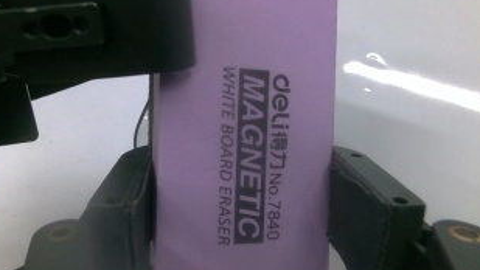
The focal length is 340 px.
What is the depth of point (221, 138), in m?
0.077
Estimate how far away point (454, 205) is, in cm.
24.5
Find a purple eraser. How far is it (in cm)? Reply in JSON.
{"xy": [243, 132], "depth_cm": 7.8}
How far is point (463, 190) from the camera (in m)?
0.254
